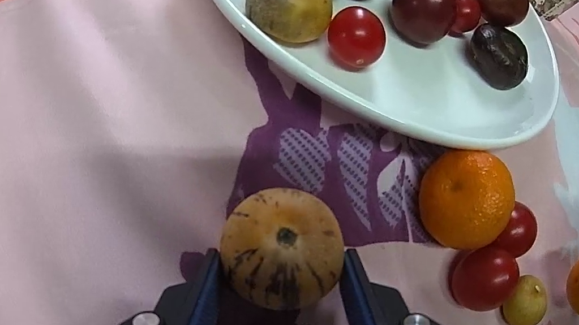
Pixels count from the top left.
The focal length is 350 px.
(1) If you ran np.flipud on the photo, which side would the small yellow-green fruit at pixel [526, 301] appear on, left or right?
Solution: right
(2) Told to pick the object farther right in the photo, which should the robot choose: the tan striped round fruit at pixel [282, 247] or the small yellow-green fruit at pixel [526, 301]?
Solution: the small yellow-green fruit
